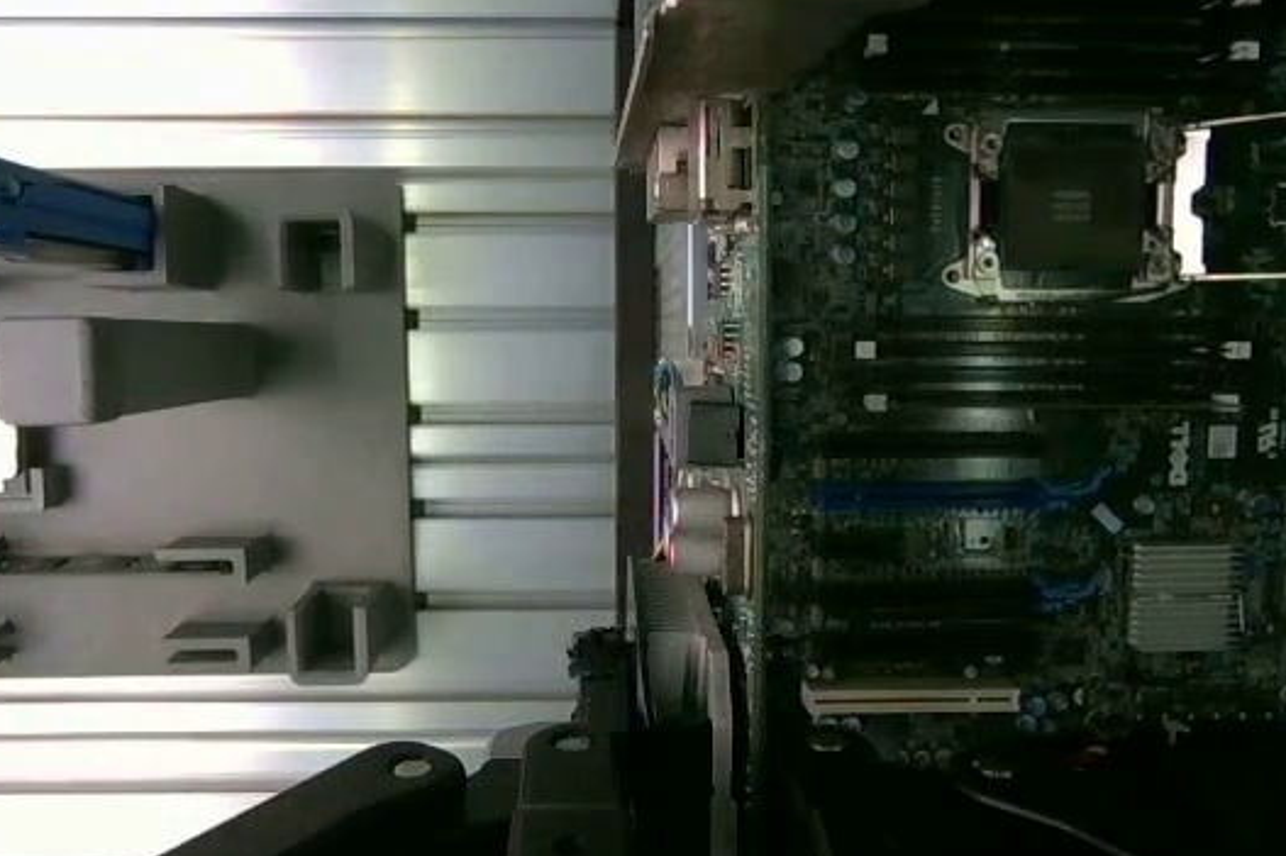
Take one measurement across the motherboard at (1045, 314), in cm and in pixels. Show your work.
Real size: about 29.0 cm
Opposite edges: (1045, 10), (1045, 732)
Size in pixels = 732 - 10 = 722 px
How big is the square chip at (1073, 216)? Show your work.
Real size: about 5.9 cm
Opposite edges: (1071, 272), (1077, 123)
Size in pixels = sqrt((1077 - 1071)^2 + (272 - 123)^2) = 149 px
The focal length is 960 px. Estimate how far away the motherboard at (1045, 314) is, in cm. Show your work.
Distance from the camera = focal length * real size / size in pixels = 960 * 29.0 / 722 = 38.6 cm
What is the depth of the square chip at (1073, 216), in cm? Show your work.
Distance from the camera = focal length * real size / size in pixels = 960 * 5.9 / 149 = 38.0 cm
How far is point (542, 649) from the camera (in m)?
0.41
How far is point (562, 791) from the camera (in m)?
0.10
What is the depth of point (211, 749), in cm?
41.1
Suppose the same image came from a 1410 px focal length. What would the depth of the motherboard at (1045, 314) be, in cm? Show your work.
Distance from the camera = focal length * real size / size in pixels = 1410 * 29.0 / 722 = 56.6 cm
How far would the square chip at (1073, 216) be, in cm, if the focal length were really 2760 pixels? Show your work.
Distance from the camera = focal length * real size / size in pixels = 2760 * 5.9 / 149 = 109.3 cm
